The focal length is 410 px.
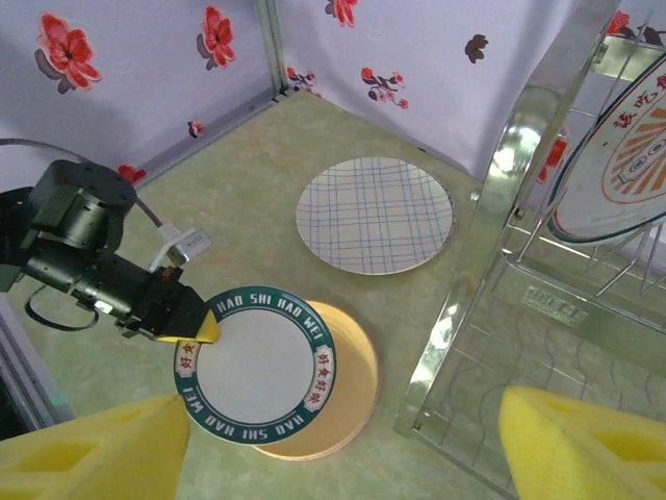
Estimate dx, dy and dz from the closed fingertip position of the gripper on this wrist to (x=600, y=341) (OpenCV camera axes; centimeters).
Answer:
(12.9, 0.8, 10.4)

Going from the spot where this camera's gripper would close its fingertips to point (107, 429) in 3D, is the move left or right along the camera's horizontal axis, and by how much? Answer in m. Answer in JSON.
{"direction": "left", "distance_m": 0.043}

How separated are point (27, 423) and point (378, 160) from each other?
65.0 cm

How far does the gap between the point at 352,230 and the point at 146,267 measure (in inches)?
13.46

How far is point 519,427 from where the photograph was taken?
0.275 ft

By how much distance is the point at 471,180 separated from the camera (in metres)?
0.72

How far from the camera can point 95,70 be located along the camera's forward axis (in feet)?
2.24

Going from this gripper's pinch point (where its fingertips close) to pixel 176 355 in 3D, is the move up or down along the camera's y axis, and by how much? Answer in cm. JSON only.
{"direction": "down", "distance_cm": 7.8}

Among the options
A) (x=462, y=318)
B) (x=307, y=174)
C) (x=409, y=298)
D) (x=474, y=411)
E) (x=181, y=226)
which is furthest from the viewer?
(x=307, y=174)

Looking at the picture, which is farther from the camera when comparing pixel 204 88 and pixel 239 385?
pixel 204 88

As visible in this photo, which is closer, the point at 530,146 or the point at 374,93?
the point at 530,146

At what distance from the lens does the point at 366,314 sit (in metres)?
0.58

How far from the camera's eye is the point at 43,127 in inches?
26.42

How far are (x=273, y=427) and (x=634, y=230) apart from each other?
0.37 meters

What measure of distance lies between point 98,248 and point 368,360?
13.22 inches

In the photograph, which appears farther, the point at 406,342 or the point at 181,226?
the point at 181,226

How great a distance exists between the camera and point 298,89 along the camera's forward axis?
942 mm

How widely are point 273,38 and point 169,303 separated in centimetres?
68.4

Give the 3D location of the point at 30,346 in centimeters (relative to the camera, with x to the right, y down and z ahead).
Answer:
(-44.8, 14.0, 58.8)

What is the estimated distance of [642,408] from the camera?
48.5 centimetres

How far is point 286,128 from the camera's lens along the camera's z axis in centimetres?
84.5

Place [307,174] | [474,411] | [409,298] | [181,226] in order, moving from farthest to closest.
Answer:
[307,174] > [181,226] > [409,298] > [474,411]

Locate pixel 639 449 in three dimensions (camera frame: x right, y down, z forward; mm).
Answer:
(53, 35, 70)

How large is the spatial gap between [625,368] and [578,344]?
0.06 metres

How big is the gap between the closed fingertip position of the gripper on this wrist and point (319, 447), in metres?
0.42

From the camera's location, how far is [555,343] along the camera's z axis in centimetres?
54.0

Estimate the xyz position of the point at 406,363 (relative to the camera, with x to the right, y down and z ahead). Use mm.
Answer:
(94, 149, 540)
